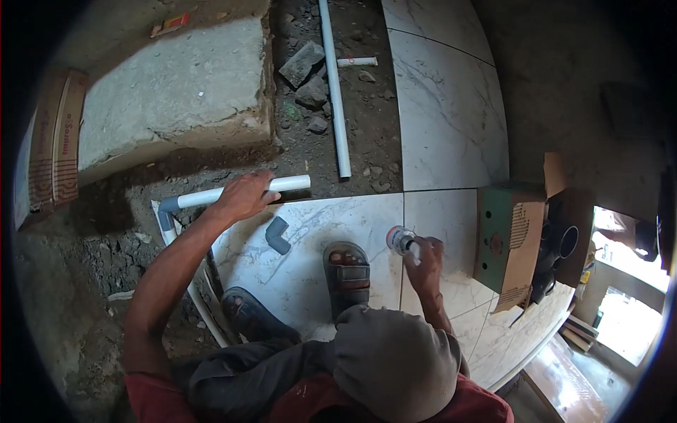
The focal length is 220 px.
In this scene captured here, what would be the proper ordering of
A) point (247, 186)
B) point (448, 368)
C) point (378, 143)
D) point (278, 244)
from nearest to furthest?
point (448, 368), point (247, 186), point (278, 244), point (378, 143)

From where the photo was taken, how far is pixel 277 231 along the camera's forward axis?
1.553 feet

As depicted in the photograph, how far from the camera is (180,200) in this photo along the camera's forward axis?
1.144 ft

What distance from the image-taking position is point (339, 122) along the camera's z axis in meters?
0.478

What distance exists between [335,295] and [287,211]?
0.236m

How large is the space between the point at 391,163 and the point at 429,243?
0.241m

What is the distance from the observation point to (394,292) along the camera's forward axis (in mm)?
622

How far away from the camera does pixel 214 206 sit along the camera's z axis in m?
0.304

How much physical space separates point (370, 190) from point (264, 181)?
287mm

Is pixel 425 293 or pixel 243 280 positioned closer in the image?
pixel 425 293

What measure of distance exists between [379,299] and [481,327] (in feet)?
2.365

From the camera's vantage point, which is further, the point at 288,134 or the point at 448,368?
the point at 288,134

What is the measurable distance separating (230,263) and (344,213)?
0.317m

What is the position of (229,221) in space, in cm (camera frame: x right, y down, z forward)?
(-17.7, 0.1, 30.3)

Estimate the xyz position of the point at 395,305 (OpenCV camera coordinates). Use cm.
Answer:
(15.7, 26.3, 62.7)

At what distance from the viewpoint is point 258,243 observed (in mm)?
491

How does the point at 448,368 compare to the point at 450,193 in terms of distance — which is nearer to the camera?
the point at 448,368

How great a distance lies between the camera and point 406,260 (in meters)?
0.452

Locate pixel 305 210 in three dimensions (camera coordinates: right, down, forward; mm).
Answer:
(-91, -24, 500)

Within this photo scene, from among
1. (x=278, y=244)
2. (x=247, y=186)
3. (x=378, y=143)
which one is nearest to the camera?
(x=247, y=186)

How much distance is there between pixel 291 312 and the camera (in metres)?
0.554

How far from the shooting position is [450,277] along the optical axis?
0.668 m

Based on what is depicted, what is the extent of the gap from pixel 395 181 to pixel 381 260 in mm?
217
